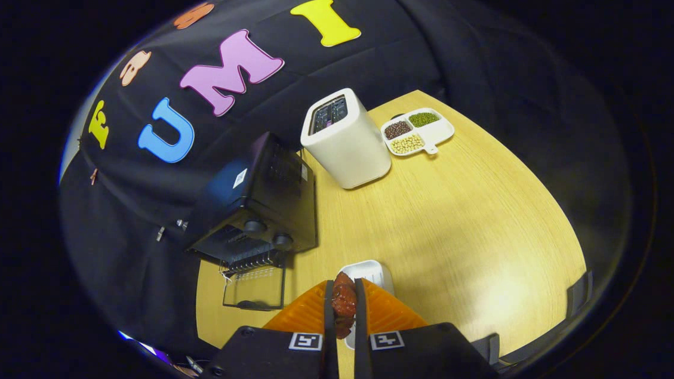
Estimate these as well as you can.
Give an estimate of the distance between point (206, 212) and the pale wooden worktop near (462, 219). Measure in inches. Estimated: 17.8in.
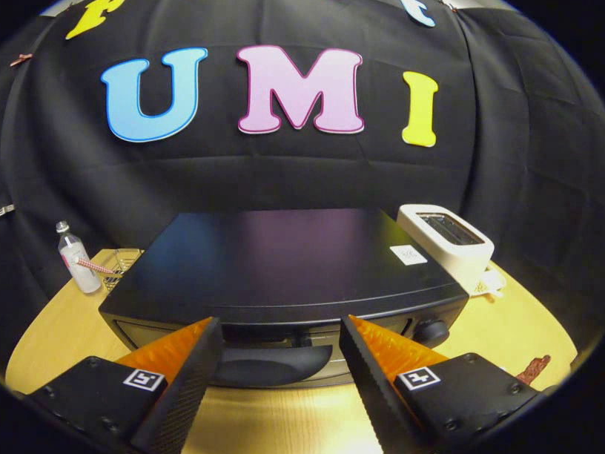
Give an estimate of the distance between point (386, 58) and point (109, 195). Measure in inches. Estimated: 38.2in.
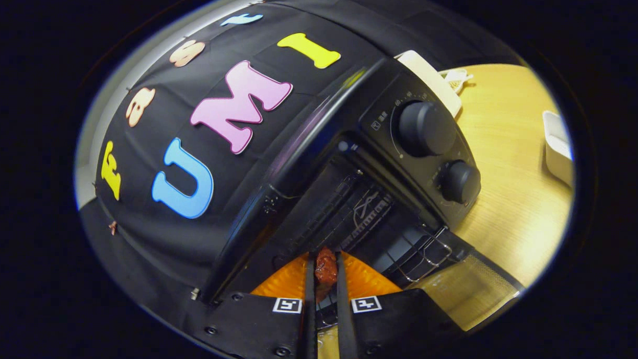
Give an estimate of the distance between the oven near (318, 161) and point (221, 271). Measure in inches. Estimated: 4.5in.
